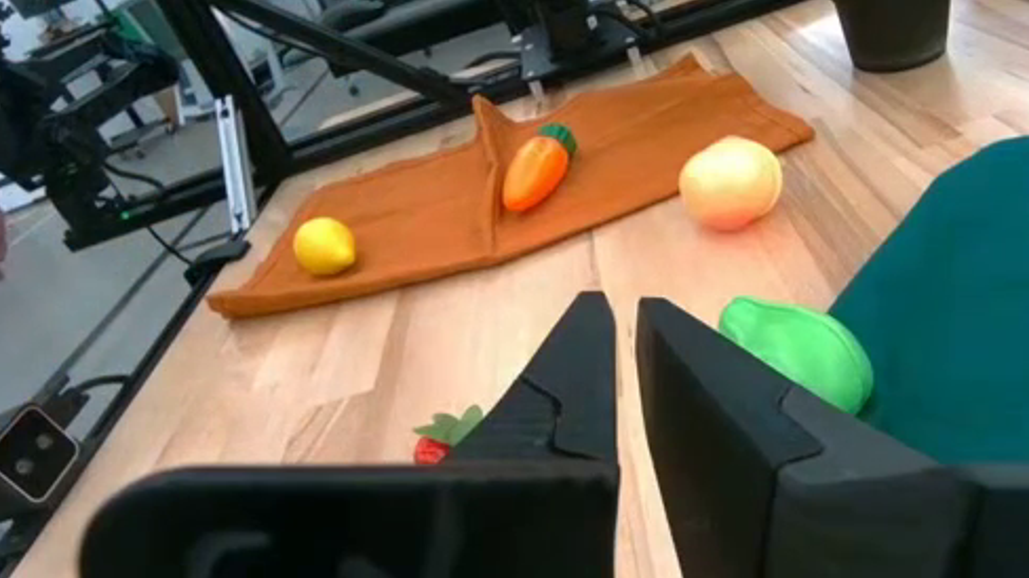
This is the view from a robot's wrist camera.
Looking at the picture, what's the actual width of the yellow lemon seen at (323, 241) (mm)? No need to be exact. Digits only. 43
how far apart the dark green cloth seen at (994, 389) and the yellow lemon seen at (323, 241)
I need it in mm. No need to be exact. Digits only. 415
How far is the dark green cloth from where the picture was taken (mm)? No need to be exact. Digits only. 250
